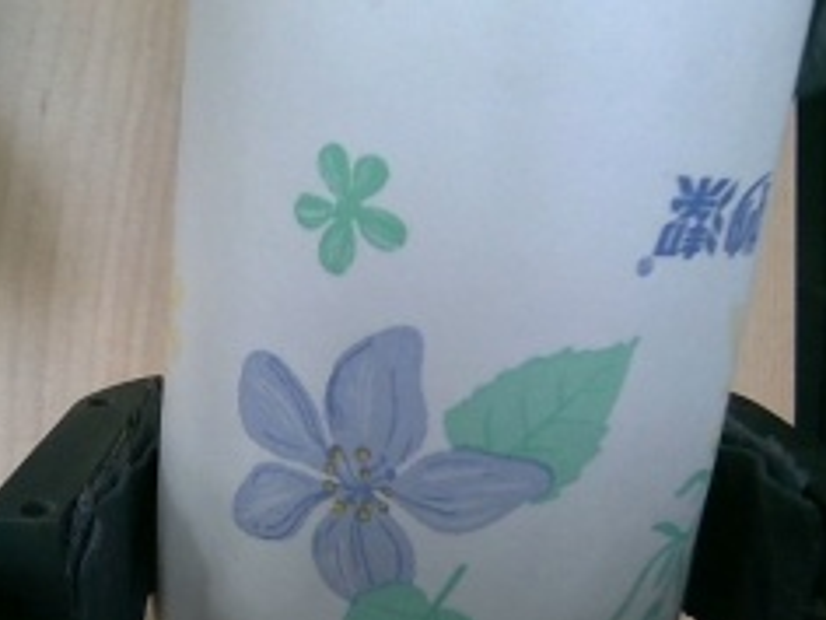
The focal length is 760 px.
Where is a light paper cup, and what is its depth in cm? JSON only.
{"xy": [474, 166], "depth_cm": 5.6}
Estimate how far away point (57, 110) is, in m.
0.191
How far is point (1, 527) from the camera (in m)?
0.067
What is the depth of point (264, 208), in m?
0.062
